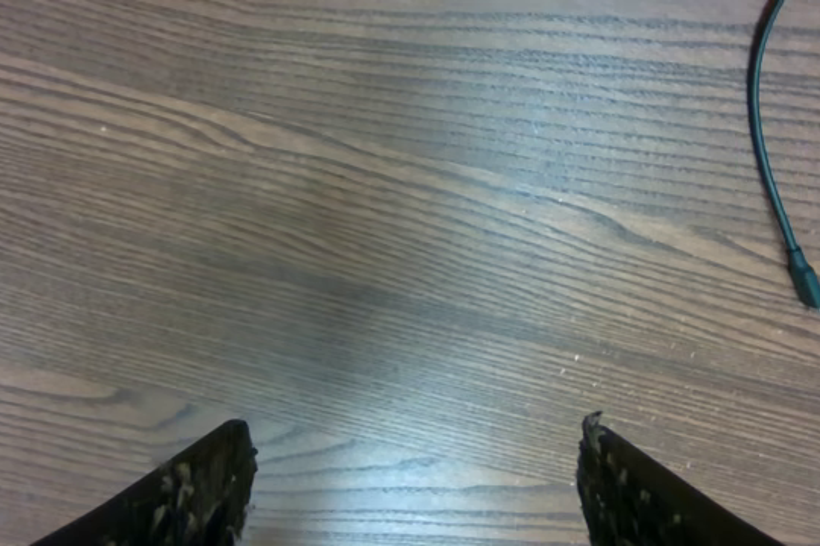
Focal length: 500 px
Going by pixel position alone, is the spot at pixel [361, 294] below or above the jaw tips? above
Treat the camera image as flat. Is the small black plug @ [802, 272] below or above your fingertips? above
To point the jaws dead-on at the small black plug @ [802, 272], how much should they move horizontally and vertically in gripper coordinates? right 20.4 centimetres, then down 4.1 centimetres
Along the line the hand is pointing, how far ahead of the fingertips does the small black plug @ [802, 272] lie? about 16.4 centimetres
